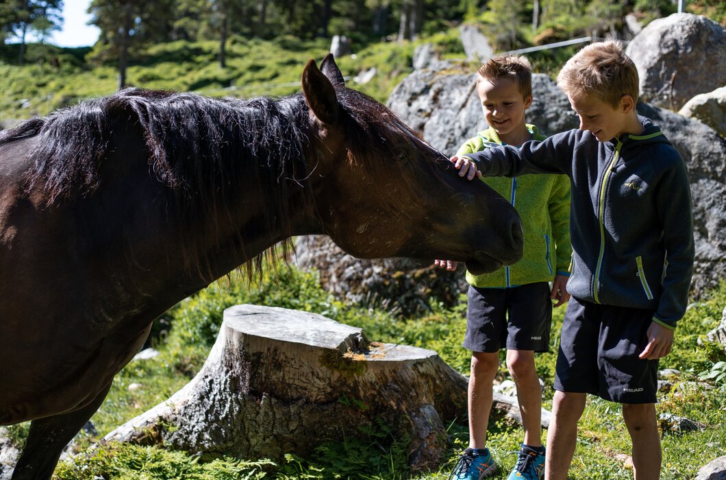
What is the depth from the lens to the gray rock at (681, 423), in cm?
356.2
